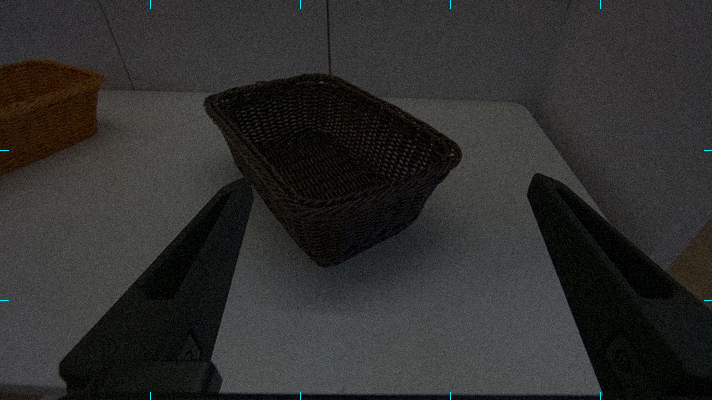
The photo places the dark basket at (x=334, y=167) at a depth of 485 mm.
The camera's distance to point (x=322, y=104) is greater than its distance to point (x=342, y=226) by 223 mm.
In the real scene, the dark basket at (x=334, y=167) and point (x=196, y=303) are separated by 411 mm, point to point.
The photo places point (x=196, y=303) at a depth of 80 mm.
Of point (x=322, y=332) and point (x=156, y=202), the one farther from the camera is point (x=156, y=202).
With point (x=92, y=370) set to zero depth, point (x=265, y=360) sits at 219 mm.
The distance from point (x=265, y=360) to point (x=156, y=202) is 264 mm.
